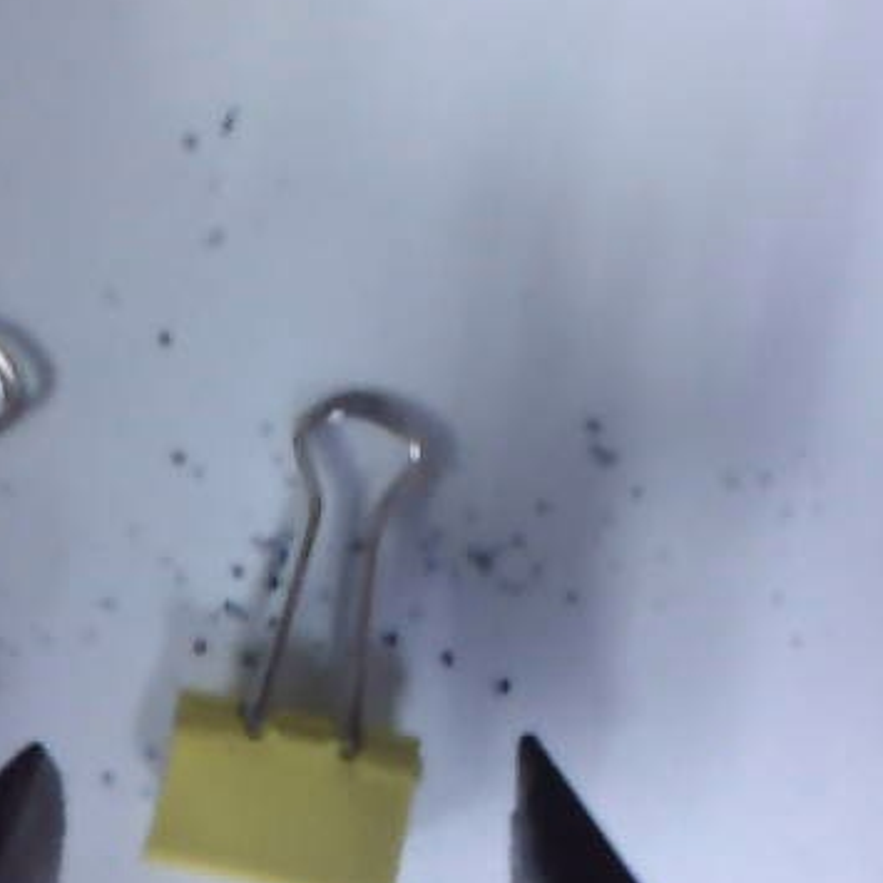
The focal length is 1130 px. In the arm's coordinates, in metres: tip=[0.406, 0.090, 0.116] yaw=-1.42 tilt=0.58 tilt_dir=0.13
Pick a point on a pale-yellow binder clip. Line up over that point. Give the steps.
Pale-yellow binder clip: at (282, 802)
Spot straight below the gripper: (320, 662)
Error right in the image ≈ -0.003 m
Error up in the image ≈ -0.012 m
Image right, in the arm's axes = (cos(yaw), sin(yaw)) = (cos(-1.42), sin(-1.42)) = (0.150, -0.989)
Image up, in the arm's axes = (-sin(yaw), cos(yaw)) = (0.989, 0.150)
Move = error right · image right + error up · image up = -0.003 · (0.150, -0.989) + (-0.012) · (0.989, 0.150) = (-0.012, 0.001) m
Target = tip + move = (0.406, 0.090) + (-0.012, 0.001) = (0.394, 0.091) m
Distance to move = √((-0.012)² + 0.001²) = 0.012 m
Lined up before moving (within 0.02 m)? 0.012 < 0.02, so yes
